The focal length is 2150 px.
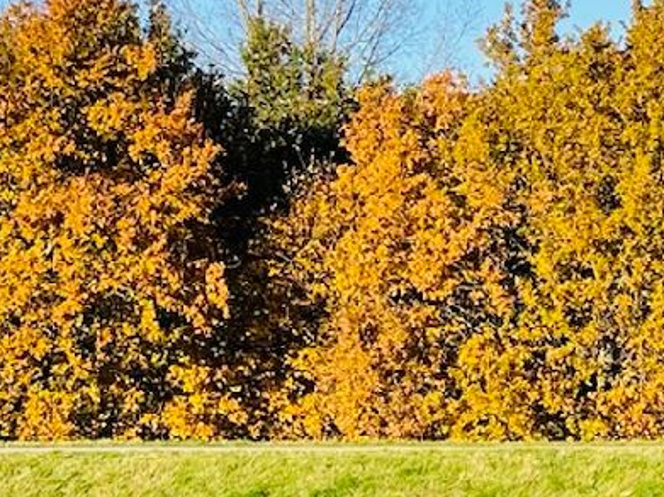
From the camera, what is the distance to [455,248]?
87.7ft

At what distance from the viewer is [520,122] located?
27.4m

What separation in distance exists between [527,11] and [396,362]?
5097 mm

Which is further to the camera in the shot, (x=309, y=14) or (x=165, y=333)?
(x=309, y=14)

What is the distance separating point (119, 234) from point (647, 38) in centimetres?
715

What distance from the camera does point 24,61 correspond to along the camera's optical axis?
2859cm

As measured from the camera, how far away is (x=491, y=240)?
27.0m

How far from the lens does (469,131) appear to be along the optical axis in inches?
1080

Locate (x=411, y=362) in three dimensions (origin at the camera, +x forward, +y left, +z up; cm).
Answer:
(2697, -99, -142)

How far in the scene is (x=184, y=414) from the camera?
91.2 feet

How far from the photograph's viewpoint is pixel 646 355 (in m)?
26.3

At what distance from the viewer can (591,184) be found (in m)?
26.9

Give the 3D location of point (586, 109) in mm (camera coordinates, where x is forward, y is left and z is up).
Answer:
(27113, -3182, 1747)

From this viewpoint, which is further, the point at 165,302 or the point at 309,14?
the point at 309,14

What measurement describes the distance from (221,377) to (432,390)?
114 inches

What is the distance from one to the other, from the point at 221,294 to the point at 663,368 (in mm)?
5655

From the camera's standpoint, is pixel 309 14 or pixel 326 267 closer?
pixel 326 267

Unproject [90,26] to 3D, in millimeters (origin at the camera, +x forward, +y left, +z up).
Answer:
(28844, 3255, 2998)

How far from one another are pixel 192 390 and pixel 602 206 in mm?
5750

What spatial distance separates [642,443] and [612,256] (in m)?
5.93

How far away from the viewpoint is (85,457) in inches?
806
